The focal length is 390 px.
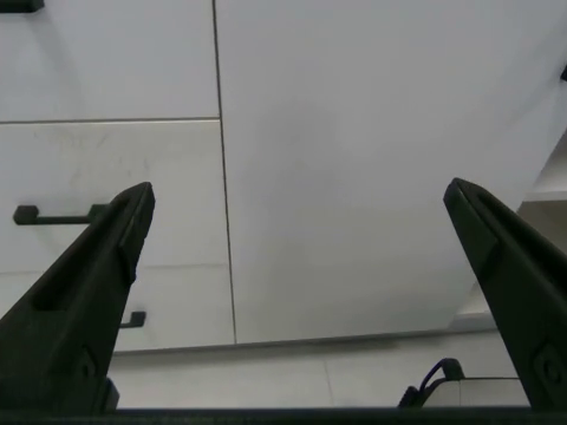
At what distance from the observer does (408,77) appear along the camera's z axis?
1.259 feet

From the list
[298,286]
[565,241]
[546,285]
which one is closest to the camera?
[546,285]

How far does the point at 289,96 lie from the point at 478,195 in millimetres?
289

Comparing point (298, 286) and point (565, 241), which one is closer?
point (298, 286)

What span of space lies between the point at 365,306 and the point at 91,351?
1.925 feet

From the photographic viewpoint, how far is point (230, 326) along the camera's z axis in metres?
0.623

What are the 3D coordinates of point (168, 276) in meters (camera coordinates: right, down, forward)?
(-0.159, 0.088, 0.529)

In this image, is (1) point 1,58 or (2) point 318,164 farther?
(2) point 318,164

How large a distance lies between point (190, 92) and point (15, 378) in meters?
0.338

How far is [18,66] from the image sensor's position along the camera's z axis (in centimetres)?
33.9

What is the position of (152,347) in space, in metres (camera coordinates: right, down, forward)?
(-0.218, 0.225, 0.637)

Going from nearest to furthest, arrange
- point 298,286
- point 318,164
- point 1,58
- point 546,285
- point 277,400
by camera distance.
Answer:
point 546,285 < point 1,58 < point 318,164 < point 298,286 < point 277,400

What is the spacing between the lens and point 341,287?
0.590m

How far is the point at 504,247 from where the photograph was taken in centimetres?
10.1

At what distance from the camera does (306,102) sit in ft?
1.272

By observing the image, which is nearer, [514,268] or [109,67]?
[514,268]

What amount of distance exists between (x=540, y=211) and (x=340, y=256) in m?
0.623

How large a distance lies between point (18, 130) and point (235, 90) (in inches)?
8.59

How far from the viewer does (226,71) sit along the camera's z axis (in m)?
0.358

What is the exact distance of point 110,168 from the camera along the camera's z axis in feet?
1.345

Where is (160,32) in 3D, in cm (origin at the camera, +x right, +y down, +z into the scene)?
(-10.7, -15.5, 33.2)

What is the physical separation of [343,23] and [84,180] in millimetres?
308

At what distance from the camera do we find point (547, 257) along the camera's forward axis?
95 millimetres
